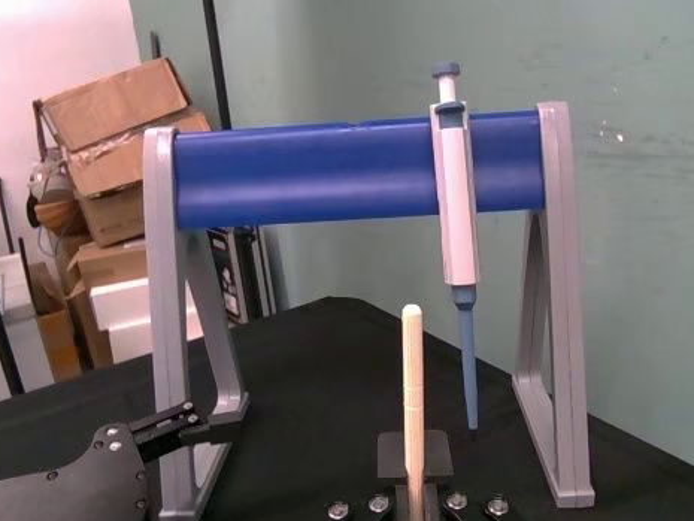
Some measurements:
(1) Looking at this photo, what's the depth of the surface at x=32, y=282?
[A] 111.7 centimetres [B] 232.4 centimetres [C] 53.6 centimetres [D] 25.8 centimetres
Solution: [B] 232.4 centimetres
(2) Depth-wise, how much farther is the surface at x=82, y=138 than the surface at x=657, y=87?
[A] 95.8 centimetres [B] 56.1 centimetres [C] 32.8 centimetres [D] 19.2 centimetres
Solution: [A] 95.8 centimetres
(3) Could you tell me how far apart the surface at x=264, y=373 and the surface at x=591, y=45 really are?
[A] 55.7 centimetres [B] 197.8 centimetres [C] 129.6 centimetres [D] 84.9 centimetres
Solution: [A] 55.7 centimetres
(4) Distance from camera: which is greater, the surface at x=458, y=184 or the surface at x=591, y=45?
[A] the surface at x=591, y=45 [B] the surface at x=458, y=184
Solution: [A] the surface at x=591, y=45
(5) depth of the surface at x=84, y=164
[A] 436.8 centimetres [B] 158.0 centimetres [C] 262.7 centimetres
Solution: [B] 158.0 centimetres
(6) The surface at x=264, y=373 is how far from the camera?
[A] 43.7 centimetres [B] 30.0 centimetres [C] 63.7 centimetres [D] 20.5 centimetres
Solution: [C] 63.7 centimetres
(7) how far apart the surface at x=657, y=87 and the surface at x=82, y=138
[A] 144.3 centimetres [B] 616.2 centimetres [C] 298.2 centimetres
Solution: [A] 144.3 centimetres
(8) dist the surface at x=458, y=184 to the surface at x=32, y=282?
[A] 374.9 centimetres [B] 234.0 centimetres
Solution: [B] 234.0 centimetres
